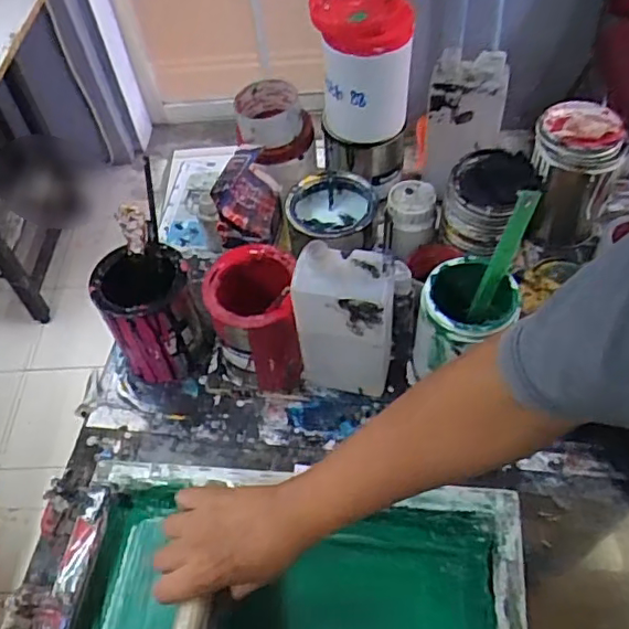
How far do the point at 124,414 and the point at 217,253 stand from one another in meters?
0.277

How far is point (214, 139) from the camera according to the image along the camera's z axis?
2.533m

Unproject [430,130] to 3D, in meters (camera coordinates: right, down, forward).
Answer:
(0.152, -0.241, 0.821)

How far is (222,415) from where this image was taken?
759mm

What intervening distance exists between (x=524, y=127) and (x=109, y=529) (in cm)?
224.7

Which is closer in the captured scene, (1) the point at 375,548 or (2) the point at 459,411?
(2) the point at 459,411

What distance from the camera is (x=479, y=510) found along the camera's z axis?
0.642 meters

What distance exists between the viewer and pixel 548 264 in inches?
33.12

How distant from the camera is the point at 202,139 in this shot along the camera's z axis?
2502mm

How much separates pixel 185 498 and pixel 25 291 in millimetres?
1438

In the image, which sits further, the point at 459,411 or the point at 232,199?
the point at 232,199

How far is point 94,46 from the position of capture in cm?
194.7

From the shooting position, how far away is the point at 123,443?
748mm

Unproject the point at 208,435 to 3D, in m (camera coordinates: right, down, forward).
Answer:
(-0.127, 0.144, 0.745)

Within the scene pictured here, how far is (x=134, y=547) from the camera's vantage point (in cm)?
66.7

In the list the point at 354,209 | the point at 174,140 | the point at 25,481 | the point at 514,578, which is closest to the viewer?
the point at 514,578

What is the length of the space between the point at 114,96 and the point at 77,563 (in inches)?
72.90

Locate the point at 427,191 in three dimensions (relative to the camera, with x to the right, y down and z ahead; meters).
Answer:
(0.145, -0.158, 0.802)

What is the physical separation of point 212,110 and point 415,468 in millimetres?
2321

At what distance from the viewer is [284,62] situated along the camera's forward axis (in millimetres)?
2304

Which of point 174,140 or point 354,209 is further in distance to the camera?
point 174,140

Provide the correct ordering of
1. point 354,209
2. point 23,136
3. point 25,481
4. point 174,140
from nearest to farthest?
point 354,209
point 25,481
point 23,136
point 174,140

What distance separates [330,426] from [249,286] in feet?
0.633
